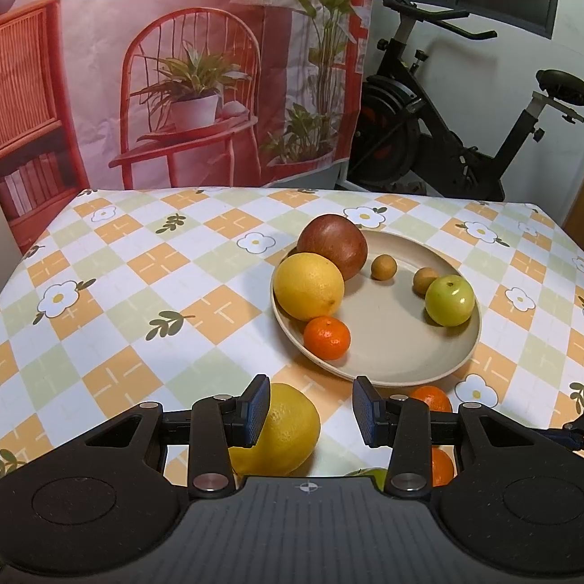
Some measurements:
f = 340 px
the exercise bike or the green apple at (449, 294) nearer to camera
the green apple
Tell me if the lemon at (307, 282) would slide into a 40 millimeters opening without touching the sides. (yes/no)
no
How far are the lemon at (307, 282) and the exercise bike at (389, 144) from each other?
1225 millimeters
